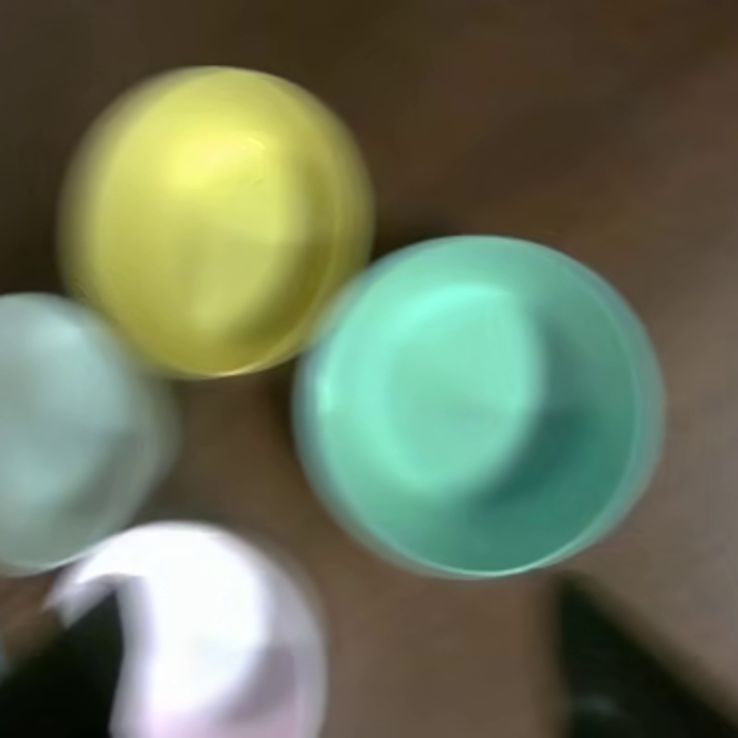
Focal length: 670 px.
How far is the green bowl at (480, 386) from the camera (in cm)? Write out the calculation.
Real size ≈ 12.7 cm
Opposite edges: (479, 236), (479, 577)
Size in the image = 577 − 236 = 341 px
Distance from the camera = focal length × real size ÷ size in the image = 670 × 12.7 ÷ 341 = 25.0 cm
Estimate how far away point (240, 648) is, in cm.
30.5
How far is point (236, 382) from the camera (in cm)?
30.2
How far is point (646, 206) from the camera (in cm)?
25.4
